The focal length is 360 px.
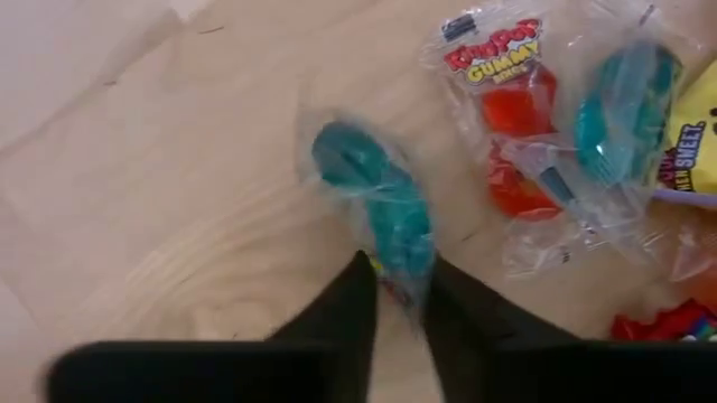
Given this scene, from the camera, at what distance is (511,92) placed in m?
0.09

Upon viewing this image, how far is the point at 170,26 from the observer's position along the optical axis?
0.09m

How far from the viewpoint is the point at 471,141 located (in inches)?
3.58

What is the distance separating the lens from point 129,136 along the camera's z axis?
0.10 m

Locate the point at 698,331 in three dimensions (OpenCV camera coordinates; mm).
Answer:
(84, 32, 90)

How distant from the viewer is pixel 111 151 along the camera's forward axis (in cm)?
9.5

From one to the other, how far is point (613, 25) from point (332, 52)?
68 millimetres

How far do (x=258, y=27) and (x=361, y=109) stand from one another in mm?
33

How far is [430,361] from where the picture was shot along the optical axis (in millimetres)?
100

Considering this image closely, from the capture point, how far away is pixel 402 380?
0.10 meters

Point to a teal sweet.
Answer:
(375,202)

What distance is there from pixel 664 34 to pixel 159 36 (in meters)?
0.12

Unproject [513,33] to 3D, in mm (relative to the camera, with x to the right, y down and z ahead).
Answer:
(37, -42, 88)

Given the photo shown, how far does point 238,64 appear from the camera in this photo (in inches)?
3.60

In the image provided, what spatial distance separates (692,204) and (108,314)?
158 mm
